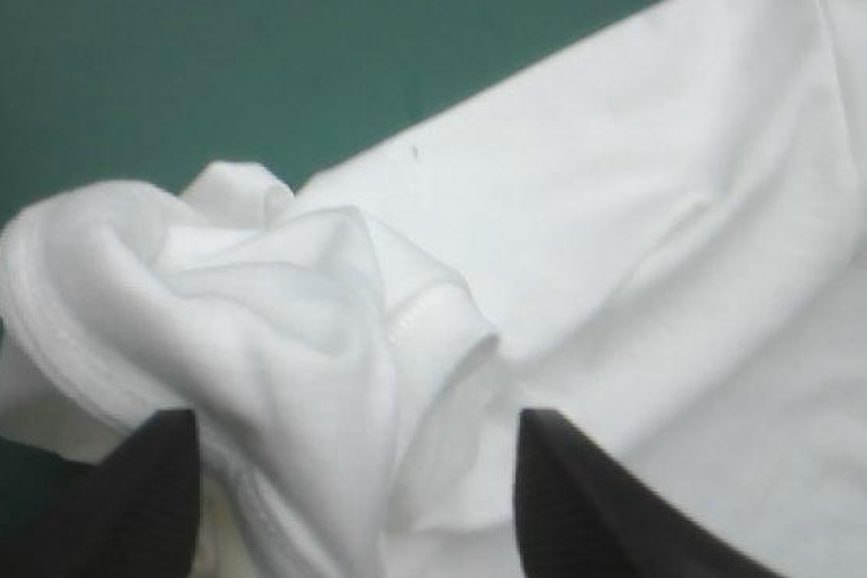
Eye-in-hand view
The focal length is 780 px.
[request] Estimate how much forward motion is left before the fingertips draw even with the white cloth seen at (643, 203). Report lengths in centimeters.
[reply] approx. 18 centimeters
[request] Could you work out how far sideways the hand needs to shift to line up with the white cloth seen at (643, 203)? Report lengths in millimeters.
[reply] right: 107 millimeters
